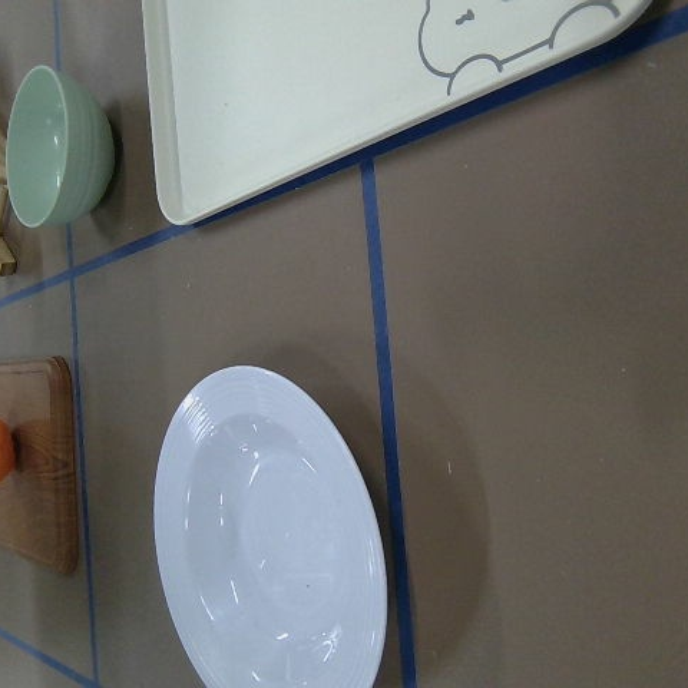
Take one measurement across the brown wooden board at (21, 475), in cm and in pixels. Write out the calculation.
True size ≈ 20.9 cm
Edge pixels: (18, 361), (24, 554)
Size in the image = √((24 - 18)² + (554 - 361)²) = 193 px
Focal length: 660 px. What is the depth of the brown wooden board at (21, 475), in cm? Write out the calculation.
Distance = focal length · true size / size in the image = 660 · 20.9 / 193 = 71.5 cm
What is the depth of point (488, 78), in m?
0.313
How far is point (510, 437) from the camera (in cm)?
31.4
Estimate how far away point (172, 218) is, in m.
0.492
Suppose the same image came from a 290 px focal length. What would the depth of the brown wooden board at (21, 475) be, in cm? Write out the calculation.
Distance = focal length · true size / size in the image = 290 · 20.9 / 193 = 31.4 cm
